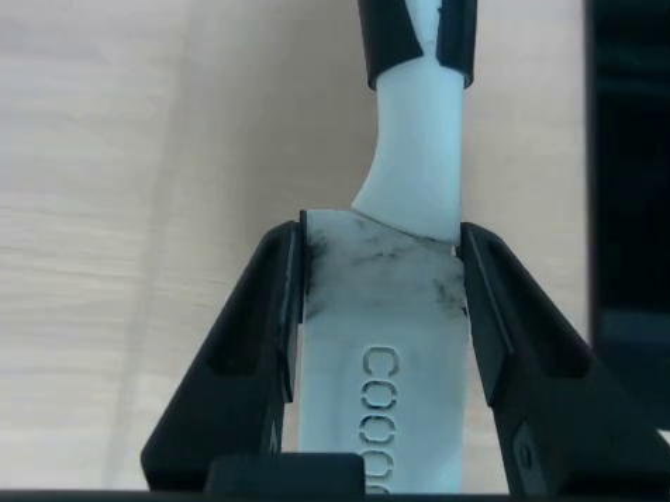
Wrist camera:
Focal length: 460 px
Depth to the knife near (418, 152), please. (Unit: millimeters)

123

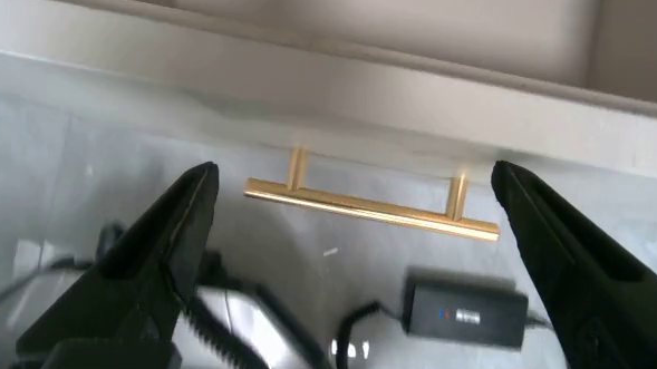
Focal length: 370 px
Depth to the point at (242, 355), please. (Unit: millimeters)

360

